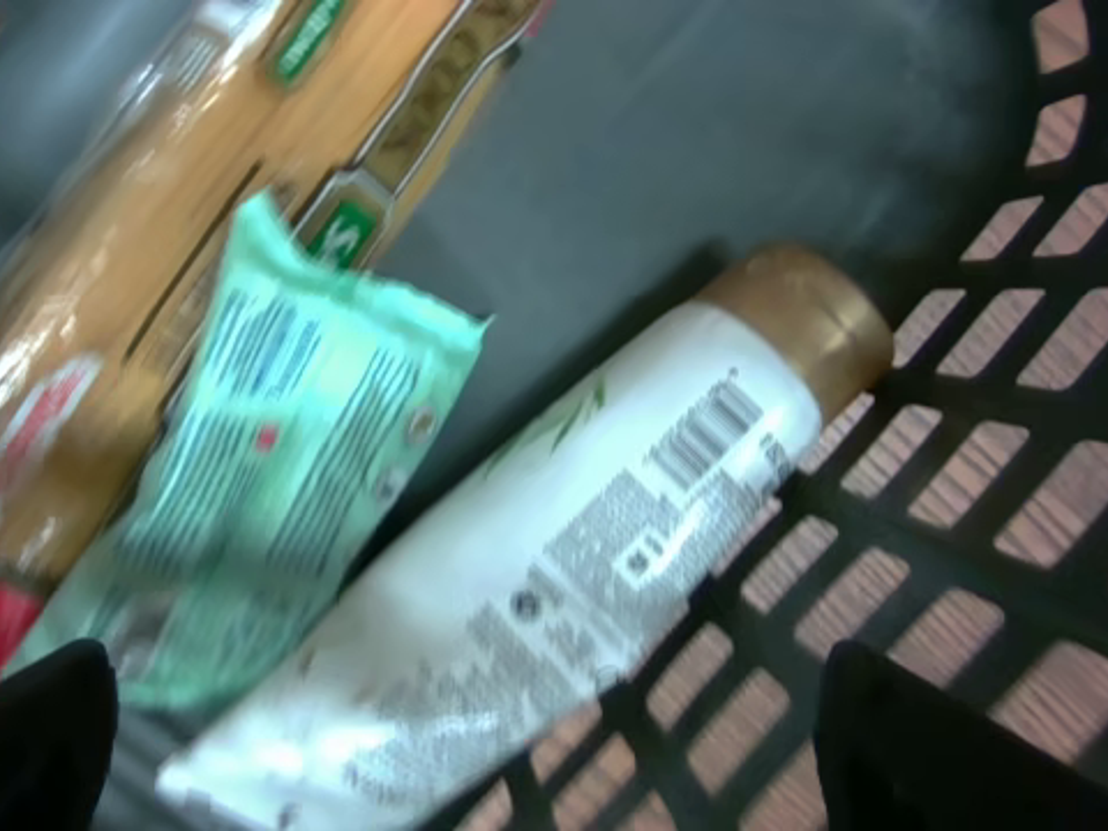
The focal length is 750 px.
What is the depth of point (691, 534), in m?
0.179
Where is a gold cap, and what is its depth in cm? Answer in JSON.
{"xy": [785, 292], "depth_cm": 18.7}
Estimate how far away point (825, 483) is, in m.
0.190
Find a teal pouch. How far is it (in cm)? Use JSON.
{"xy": [335, 361], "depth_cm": 17.8}
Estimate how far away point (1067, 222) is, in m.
0.181
